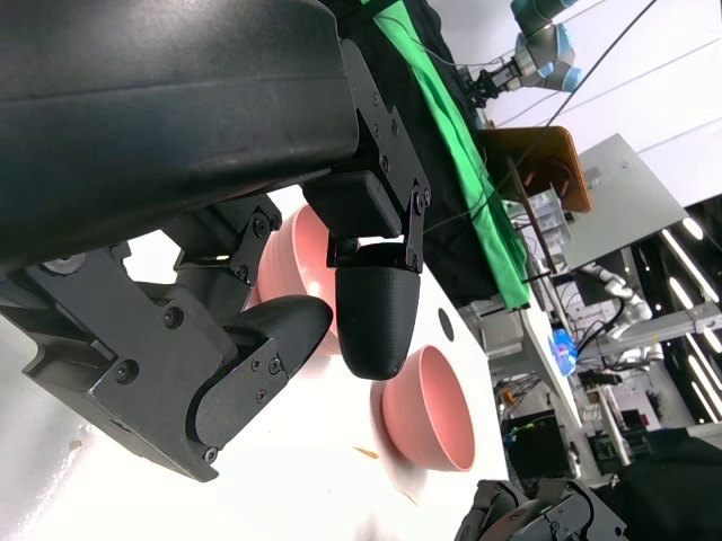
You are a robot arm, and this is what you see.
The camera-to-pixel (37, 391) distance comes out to eighteen centimetres.
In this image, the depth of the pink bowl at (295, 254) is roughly twenty-nine centimetres.
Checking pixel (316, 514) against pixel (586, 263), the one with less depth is pixel (316, 514).
